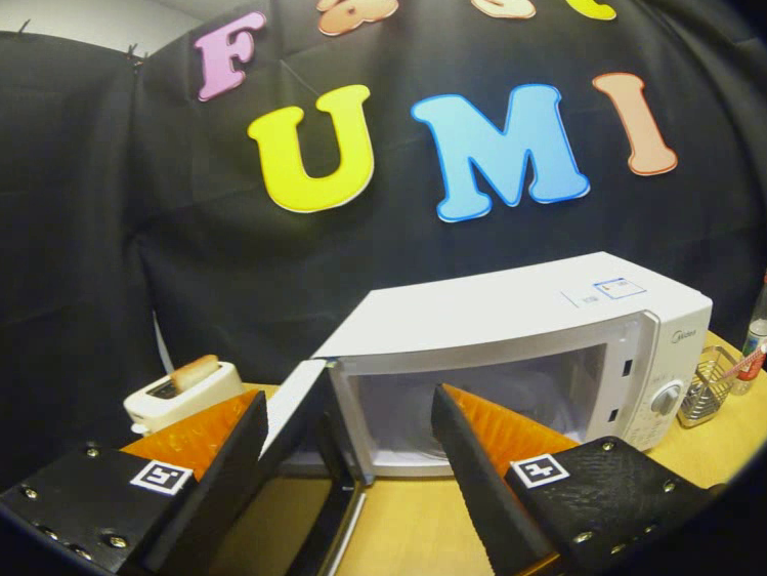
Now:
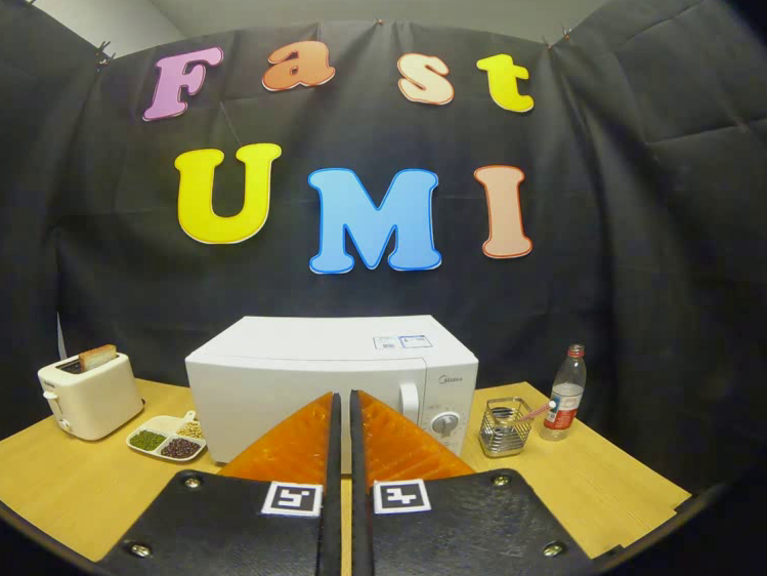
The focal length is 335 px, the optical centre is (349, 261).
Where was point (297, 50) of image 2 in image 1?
out of view
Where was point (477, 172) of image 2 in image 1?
[595, 81]
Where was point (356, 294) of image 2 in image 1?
[498, 242]
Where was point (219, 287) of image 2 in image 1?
[332, 262]
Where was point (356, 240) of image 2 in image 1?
[488, 174]
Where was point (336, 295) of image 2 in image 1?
[473, 248]
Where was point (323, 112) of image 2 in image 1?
[401, 43]
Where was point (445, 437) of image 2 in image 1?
[664, 415]
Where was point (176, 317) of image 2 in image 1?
[288, 306]
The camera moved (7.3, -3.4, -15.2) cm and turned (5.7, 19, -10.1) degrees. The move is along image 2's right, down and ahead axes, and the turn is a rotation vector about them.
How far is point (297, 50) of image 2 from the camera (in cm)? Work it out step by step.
Same point in image 1: out of view, so can't triangulate
Estimated depth: about 87.3 cm
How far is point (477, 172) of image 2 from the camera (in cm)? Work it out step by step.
Same point in image 1: (595, 81)
Lens distortion: too large to triangulate
Estimated depth: about 85.1 cm
